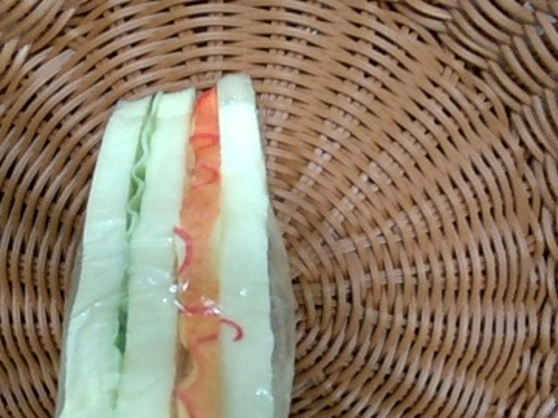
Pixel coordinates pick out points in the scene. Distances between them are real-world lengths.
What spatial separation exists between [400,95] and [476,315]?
8.1 centimetres

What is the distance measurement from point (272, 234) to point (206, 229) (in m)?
0.018

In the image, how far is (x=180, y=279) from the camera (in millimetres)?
142

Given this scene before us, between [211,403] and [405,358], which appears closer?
[211,403]

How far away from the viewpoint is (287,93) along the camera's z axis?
0.686 feet

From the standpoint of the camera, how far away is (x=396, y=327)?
0.215 metres

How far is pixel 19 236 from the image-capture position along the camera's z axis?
0.212m

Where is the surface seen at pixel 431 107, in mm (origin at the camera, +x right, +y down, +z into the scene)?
(51, -34, 209)

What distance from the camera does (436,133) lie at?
8.25 inches

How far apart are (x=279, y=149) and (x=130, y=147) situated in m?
0.059

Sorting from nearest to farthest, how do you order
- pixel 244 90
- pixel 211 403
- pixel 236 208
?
pixel 211 403, pixel 236 208, pixel 244 90

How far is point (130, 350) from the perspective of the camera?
0.132 metres

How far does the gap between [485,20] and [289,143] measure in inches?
2.81

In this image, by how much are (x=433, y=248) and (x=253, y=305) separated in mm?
95

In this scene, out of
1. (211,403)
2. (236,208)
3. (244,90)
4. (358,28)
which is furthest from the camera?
(358,28)

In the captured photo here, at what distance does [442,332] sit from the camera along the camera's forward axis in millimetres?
216

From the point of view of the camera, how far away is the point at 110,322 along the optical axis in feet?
0.452

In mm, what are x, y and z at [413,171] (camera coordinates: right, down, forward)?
(46, -13, 211)

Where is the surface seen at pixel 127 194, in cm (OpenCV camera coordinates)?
(-4.1, -0.4, 16.0)

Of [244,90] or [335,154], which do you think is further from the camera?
[335,154]

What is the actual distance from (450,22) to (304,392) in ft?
0.449

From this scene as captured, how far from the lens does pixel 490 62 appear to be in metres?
0.205
